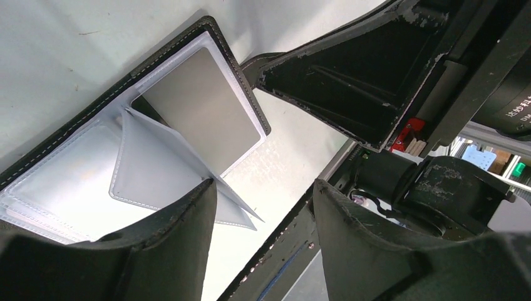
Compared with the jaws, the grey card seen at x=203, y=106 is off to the left.
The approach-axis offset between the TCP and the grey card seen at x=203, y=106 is 51 mm.
